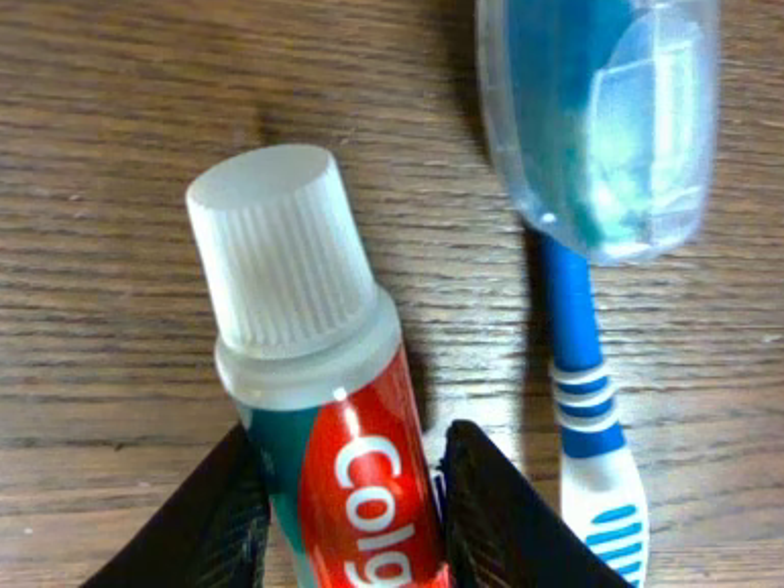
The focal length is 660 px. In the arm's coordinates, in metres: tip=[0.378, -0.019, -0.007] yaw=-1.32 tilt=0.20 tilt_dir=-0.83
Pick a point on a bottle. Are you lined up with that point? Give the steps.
Bottle: at (310, 361)
Going straight down, the gripper lands at: (353, 457)
Error right in the image ≈ -0.007 m
Error up in the image ≈ 0.025 m
Image right, in the arm's axes = (cos(yaw), sin(yaw)) = (cos(-1.32), sin(-1.32)) = (0.248, -0.969)
Image up, in the arm's axes = (-sin(yaw), cos(yaw)) = (0.969, 0.248)
Move = error right × image right + error up × image up = -0.007 × (0.248, -0.969) + 0.025 × (0.969, 0.248) = (0.022, 0.013) m
Goal = tip + move = (0.378, -0.019) + (0.022, 0.013) = (0.400, -0.006) m
Length of the move = √(0.022² + 0.013²) = 0.026 m
Lined up (within 0.02 m)? 0.026 ≥ 0.02, so no
